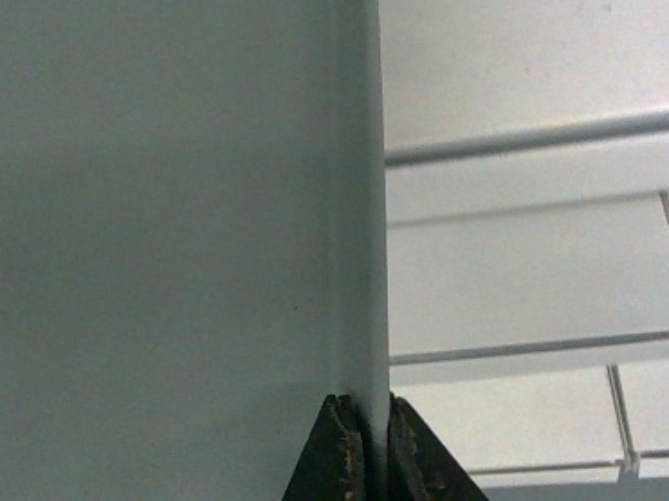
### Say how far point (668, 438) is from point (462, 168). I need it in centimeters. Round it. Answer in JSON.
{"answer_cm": 57}

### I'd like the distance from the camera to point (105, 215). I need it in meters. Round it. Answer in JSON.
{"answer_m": 0.12}

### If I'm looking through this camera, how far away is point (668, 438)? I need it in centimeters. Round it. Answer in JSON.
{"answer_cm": 72}

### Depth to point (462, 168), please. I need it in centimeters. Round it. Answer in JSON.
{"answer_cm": 27}

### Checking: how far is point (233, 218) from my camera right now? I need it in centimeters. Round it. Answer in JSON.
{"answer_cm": 12}

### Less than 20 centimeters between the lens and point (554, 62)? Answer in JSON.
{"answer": false}

